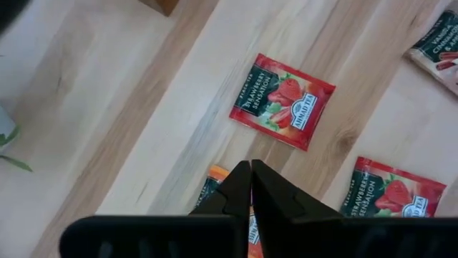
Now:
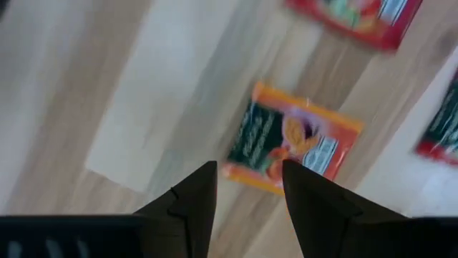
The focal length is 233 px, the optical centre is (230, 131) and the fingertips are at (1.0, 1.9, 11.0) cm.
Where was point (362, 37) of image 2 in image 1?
[283, 138]
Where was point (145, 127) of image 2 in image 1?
[139, 190]
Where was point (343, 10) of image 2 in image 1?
[268, 121]
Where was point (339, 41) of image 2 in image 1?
[269, 140]
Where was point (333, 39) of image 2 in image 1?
[265, 138]
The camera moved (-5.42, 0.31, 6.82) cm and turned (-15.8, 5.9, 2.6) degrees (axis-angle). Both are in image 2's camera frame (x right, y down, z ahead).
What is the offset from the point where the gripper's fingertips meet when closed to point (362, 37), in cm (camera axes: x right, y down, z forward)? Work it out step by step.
In image 1: (283, 138)
Lens distortion: small
With the camera's turn undone = (283, 138) rotated by (15.8, -5.9, -2.6) degrees = (258, 71)
Parallax in x = 258 - 362 = -104 px
Pixels from centre = 258 - 230 = 28 px
Depth = (focal length * move right - pixels from centre * move ahead) / parallax = (233 * (-5.42) - 28 * 6.82) / (-104) = (-1262.86 - 190.96) / (-104) = -1453.82 / (-104) = 14.0 cm
Right of the camera: about 8.1 cm
Down from the camera: about -5.7 cm
Offset = (right, down, depth) - fingertips = (8.1, -5.7, 14.0) - (1.0, 1.9, 11.0) = (7.1, -7.6, 3.0) cm
Between the fingers? no
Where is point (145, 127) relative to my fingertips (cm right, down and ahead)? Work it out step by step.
In image 1: (139, 190)
Lens distortion: small
With the camera's turn undone = (139, 190) rotated by (15.8, -5.9, -2.6) degrees = (115, 130)
Parallax in x = 115 - 145 = -30 px
Pixels from centre = 115 - 230 = -115 px
Depth = (focal length * move right - pixels from centre * move ahead) / parallax = (233 * (-5.42) - (-115) * 6.82) / (-30) = (-1262.86 - (-784.3)) / (-30) = -478.56 / (-30) = 16.0 cm
Right of the camera = (x - centre x) * depth / focal length = (145 - 230) * 16.0 / 233 = -5.8 cm
Down from the camera = (y - centre y) * depth / focal length = (127 - 131) * 16.0 / 233 = -0.3 cm
Offset = (right, down, depth) - fingertips = (-5.8, -0.3, 16.0) - (1.0, 1.9, 11.0) = (-6.8, -2.2, 5.0) cm
Between the fingers? no
